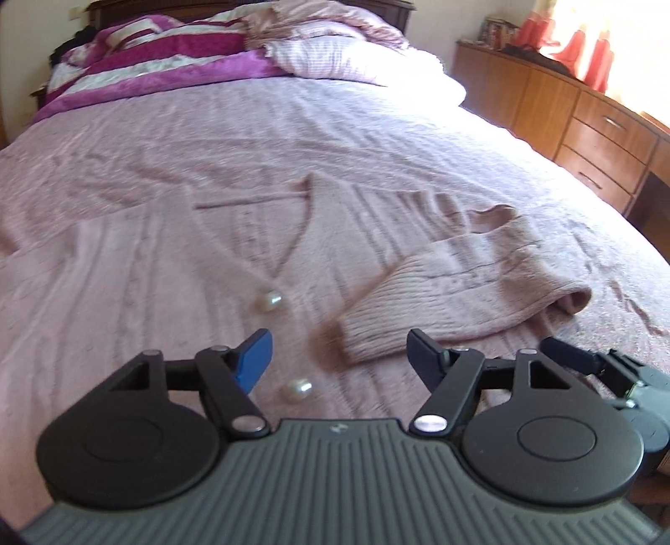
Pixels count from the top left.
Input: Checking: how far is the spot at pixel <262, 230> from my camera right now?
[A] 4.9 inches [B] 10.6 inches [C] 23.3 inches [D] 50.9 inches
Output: B
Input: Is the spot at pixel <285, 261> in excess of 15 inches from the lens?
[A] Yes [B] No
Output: B
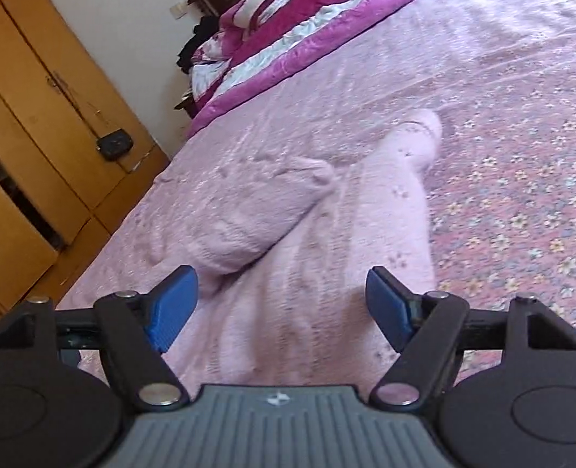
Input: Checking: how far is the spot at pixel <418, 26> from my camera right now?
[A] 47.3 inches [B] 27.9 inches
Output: B
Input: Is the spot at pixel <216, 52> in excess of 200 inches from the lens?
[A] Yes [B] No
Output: B
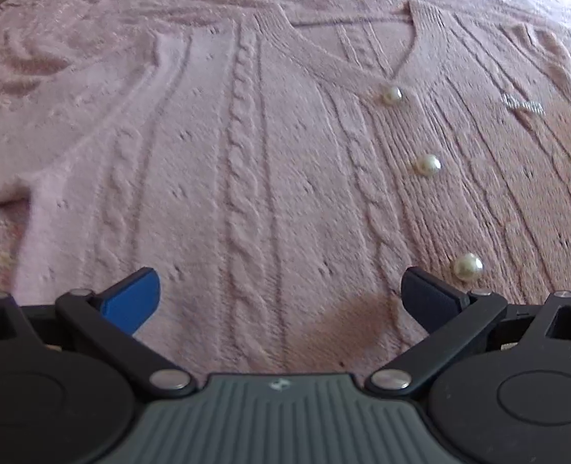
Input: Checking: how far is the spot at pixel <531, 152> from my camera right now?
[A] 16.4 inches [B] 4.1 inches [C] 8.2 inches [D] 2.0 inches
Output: C
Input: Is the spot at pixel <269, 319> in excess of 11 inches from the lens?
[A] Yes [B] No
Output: B
